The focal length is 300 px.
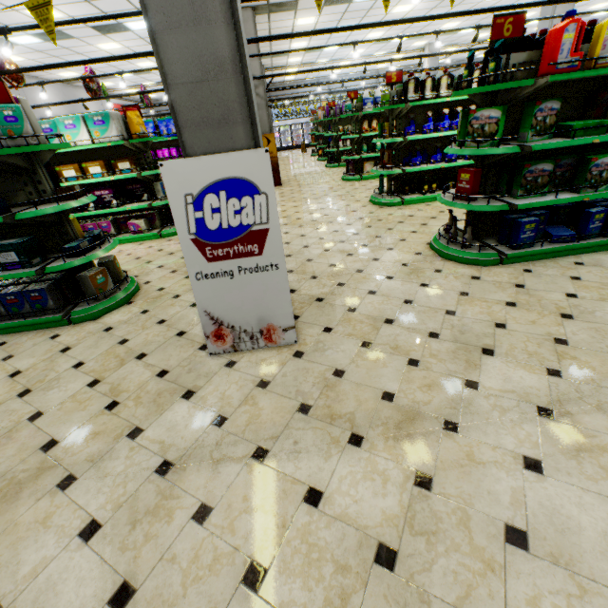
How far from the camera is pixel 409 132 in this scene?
6090 millimetres

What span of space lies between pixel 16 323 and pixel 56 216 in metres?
1.39

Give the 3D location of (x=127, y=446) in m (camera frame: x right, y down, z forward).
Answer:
(-1.23, 1.00, 2.13)

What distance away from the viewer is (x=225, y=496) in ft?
5.78

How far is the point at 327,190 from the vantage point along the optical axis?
9297 millimetres

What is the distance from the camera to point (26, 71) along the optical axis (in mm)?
4359

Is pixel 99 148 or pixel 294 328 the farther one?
pixel 99 148

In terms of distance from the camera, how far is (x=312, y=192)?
9.31m

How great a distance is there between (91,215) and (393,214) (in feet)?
22.0

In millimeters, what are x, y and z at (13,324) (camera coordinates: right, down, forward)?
(-3505, 247, 3672)

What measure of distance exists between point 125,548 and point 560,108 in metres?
5.62

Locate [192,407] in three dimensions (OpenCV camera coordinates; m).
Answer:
(-0.87, 0.81, 2.38)

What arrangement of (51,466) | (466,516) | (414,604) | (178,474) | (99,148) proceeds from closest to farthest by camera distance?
(414,604) → (466,516) → (178,474) → (51,466) → (99,148)

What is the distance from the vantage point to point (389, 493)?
1674mm

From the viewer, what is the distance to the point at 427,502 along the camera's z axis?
5.30ft

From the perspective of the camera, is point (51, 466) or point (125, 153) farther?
point (125, 153)

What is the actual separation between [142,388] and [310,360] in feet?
4.81

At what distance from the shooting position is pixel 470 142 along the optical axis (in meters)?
3.51

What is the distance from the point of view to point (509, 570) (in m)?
1.34

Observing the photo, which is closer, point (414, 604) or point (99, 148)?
point (414, 604)

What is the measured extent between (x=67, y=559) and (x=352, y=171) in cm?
1066

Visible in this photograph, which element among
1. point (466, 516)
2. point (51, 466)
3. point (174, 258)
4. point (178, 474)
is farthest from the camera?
point (174, 258)

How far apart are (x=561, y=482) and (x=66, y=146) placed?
519 cm
